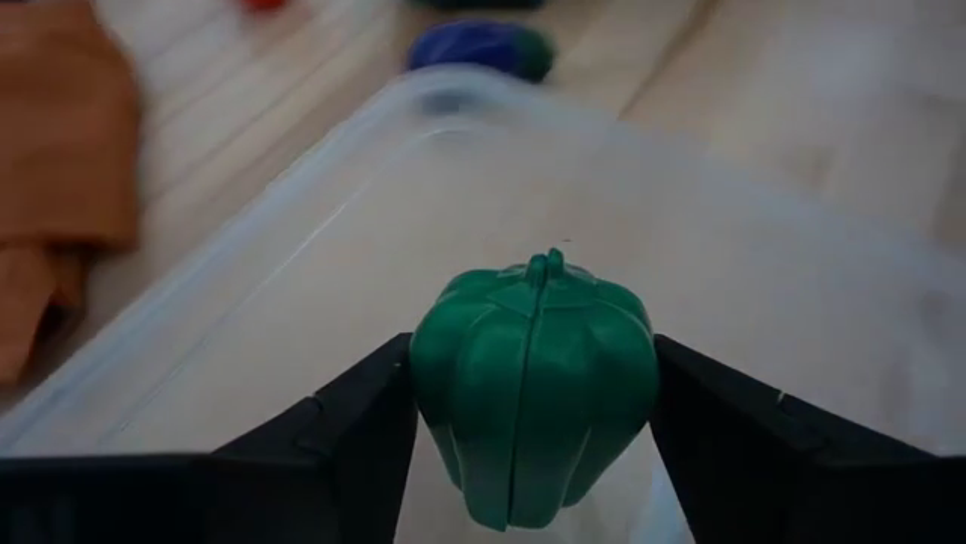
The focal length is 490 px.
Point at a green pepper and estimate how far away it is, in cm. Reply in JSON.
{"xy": [532, 384], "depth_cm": 7.8}
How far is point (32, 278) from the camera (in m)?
0.18
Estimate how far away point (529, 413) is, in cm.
7.9
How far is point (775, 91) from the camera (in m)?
0.25
